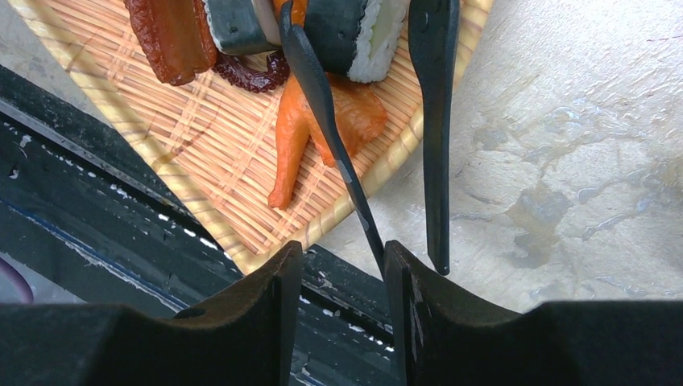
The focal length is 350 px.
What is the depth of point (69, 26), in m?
0.16
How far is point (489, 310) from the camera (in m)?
0.07
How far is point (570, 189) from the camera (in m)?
0.17
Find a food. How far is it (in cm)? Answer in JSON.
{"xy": [169, 24], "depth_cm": 13.4}
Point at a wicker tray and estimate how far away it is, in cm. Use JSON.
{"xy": [195, 126], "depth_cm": 18.4}
